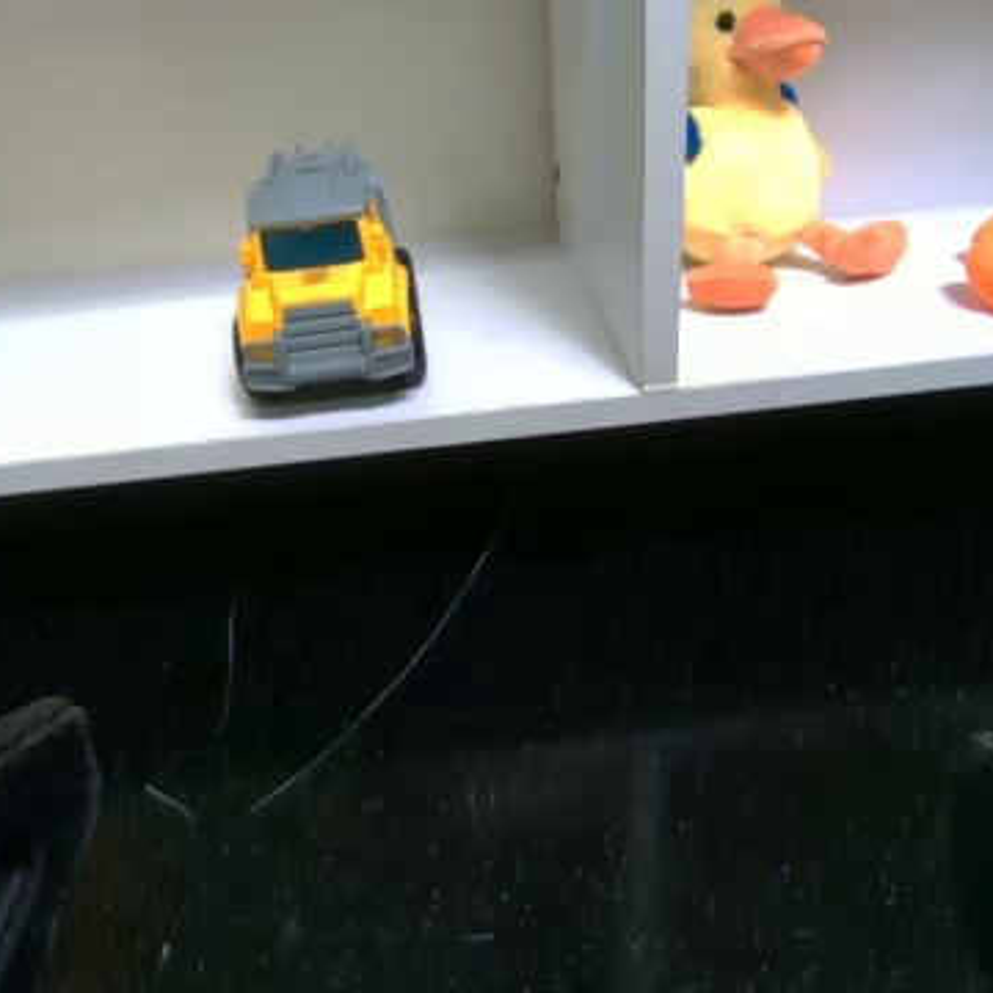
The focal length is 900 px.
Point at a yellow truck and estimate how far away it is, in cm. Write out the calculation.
Pixel: (326, 277)
Edge pixels: (245, 279), (409, 264)
Size in pixels = √((409 - 245)² + (279 - 264)²) = 165 px
Actual size ≈ 5.4 cm
Distance = focal length × actual size / size in pixels = 900 × 5.4 / 165 = 29.5 cm
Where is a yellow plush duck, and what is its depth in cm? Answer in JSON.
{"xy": [757, 153], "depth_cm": 34.1}
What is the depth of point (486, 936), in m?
0.240
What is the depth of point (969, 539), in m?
0.362
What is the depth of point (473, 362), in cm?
32.5
